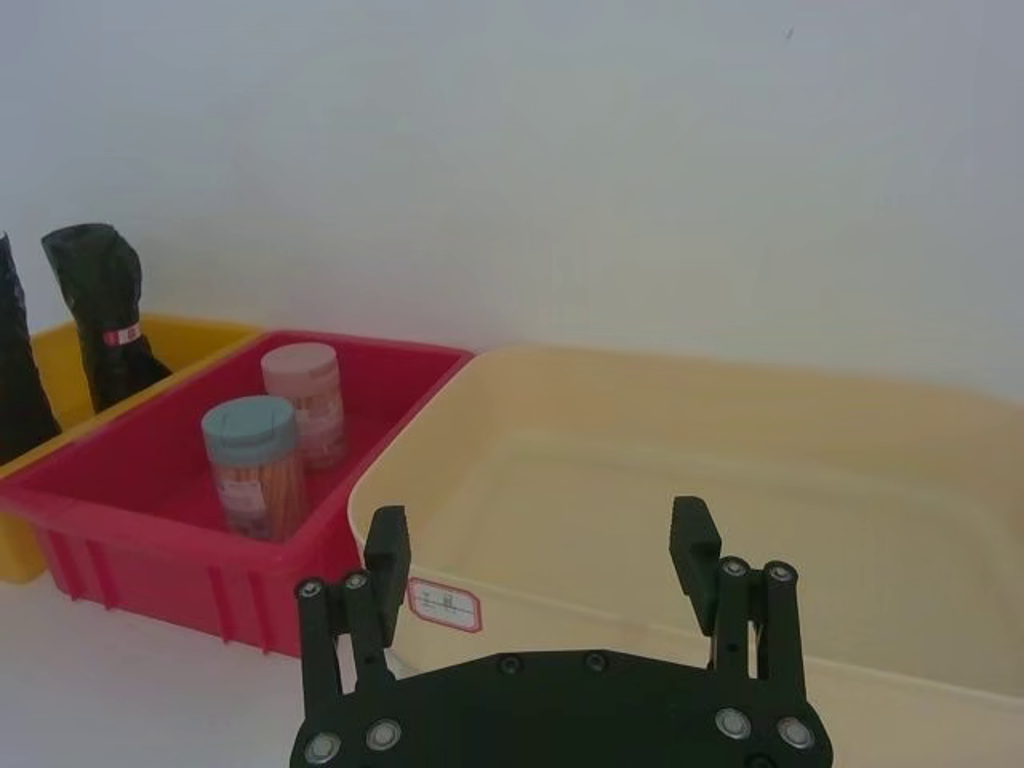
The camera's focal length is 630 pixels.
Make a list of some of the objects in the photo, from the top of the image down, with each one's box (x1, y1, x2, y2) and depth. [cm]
1. black plastic bag: [42, 224, 170, 413]; 41.3 cm
2. yellow plastic bin: [0, 314, 259, 582]; 52.2 cm
3. red plastic bin: [0, 331, 472, 656]; 28.9 cm
4. beige plastic bin: [349, 347, 1024, 766]; 42.5 cm

